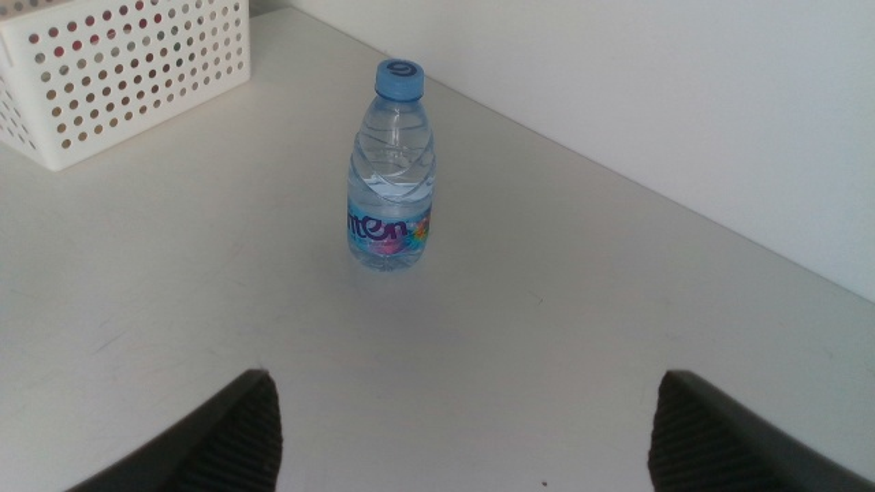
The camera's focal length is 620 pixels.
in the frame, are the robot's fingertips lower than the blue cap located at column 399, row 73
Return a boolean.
True.
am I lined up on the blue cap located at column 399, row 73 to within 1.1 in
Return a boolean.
false
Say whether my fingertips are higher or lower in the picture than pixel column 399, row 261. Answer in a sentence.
The fingertips are lower in the picture.
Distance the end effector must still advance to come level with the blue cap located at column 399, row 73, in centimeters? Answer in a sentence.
In the gripper's forward direction, the gap from the tips to the blue cap located at column 399, row 73 measures 32.4 cm.
